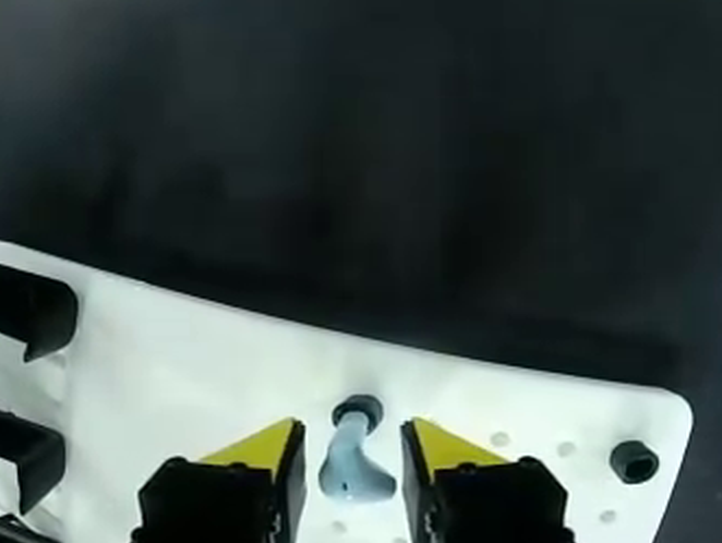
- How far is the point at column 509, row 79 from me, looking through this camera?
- Roughly 5.2in
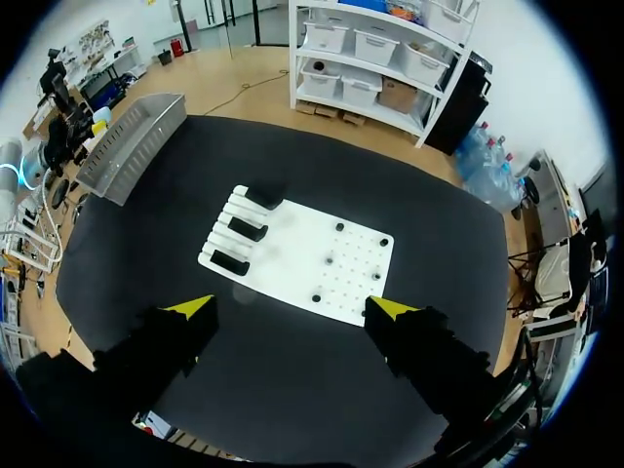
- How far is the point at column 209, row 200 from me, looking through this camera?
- Roughly 14.1in
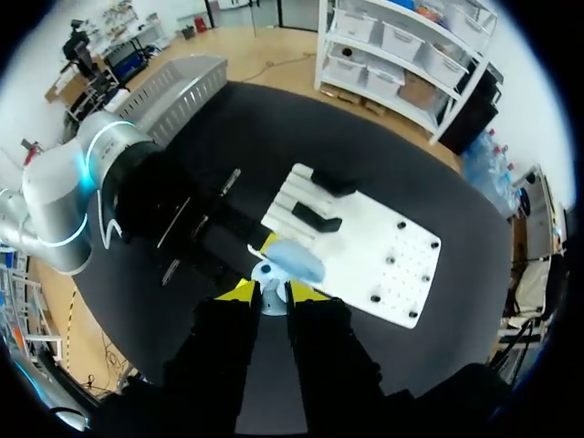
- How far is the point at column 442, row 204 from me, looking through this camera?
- Roughly 10.9in
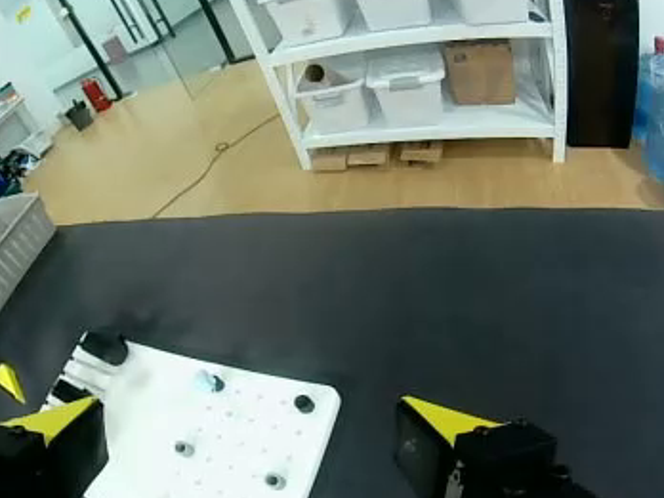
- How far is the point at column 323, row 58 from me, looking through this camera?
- Roughly 58.7in
